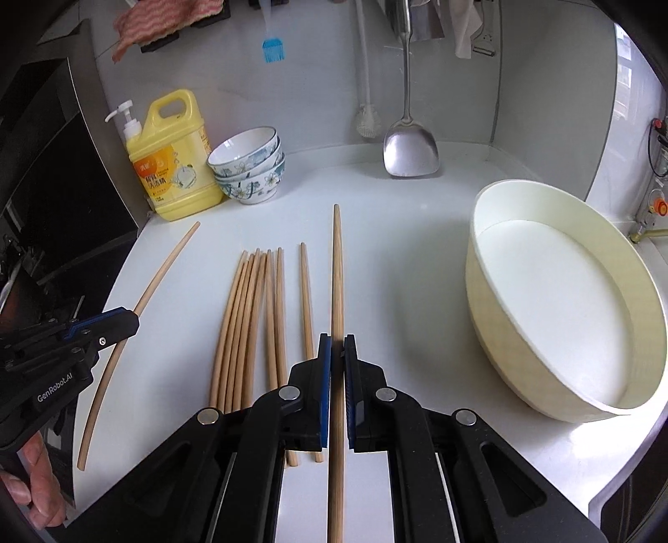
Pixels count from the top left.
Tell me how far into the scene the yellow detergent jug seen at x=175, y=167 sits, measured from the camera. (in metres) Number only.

0.321

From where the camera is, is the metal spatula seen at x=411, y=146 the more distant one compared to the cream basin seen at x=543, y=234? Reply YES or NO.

YES

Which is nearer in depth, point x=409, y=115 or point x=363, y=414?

point x=363, y=414

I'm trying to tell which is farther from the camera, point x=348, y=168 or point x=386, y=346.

point x=348, y=168

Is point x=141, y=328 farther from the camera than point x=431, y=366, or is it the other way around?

point x=141, y=328

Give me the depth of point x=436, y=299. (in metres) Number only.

0.244

